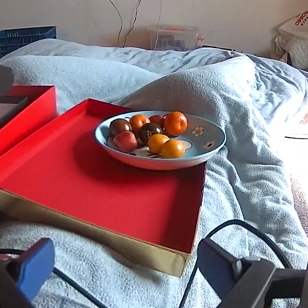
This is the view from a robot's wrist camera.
camera depth of the shallow red box lid at [88, 183] - 39 centimetres
3D dist the rumpled light-blue blanket at [204, 79] to the blue cartoon-print plate at [208, 139] - 12 centimetres
direct distance the shallow red box lid at [88, 183]–the point at [72, 142] - 11 centimetres
est. distance the point at [306, 302] to the point at [263, 74] - 122 centimetres
range to the rumpled light-blue blanket at [204, 79] - 55 centimetres
lens-to-point at [263, 74] distance - 116 centimetres
lens-to-point at [209, 75] distance - 55 centimetres
